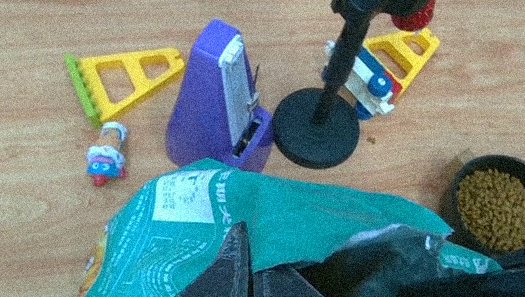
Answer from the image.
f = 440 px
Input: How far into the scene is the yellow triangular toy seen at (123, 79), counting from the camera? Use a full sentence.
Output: The range from the camera to the yellow triangular toy seen at (123, 79) is 22.2 inches.
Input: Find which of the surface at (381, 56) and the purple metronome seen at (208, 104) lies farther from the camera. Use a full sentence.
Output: Between the surface at (381, 56) and the purple metronome seen at (208, 104), the greater distance from the camera belongs to the surface at (381, 56).
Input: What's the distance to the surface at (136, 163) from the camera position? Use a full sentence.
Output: The z-distance from the camera to the surface at (136, 163) is 20.3 inches.
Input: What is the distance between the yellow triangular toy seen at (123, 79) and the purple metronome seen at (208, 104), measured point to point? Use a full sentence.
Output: The segment joining the yellow triangular toy seen at (123, 79) and the purple metronome seen at (208, 104) has a length of 8.7 inches.
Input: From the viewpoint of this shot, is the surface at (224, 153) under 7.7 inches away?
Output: No
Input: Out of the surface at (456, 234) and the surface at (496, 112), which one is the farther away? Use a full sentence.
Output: In this photo, of the surface at (456, 234) and the surface at (496, 112), the more distant one is the surface at (496, 112).
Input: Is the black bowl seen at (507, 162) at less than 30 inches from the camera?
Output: Yes
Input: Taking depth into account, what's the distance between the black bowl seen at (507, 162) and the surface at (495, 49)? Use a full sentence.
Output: The Euclidean distance from the black bowl seen at (507, 162) to the surface at (495, 49) measures 8.6 inches.
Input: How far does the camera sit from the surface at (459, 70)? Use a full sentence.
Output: The depth at the surface at (459, 70) is 24.4 inches.
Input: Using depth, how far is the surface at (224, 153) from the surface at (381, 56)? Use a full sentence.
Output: The actual distance between the surface at (224, 153) and the surface at (381, 56) is close to 11.5 inches.
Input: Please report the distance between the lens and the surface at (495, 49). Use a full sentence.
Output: The distance from the camera to the surface at (495, 49) is 25.4 inches.
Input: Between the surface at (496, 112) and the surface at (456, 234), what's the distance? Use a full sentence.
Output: The distance from the surface at (496, 112) to the surface at (456, 234) is 8.4 inches.
